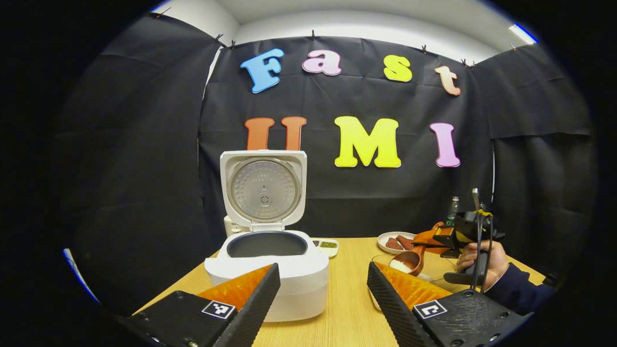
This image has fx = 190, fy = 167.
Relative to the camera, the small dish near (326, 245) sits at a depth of 67.5 cm.
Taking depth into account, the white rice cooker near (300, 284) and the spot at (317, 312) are 12.3 cm apart.
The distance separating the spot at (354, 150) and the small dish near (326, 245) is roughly 51.5 cm.
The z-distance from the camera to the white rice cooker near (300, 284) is 24.2 cm.
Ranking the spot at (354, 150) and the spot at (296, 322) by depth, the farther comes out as the spot at (354, 150).
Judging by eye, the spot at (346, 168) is 86.8 cm from the camera.
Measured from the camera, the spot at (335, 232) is 85.5 cm away.
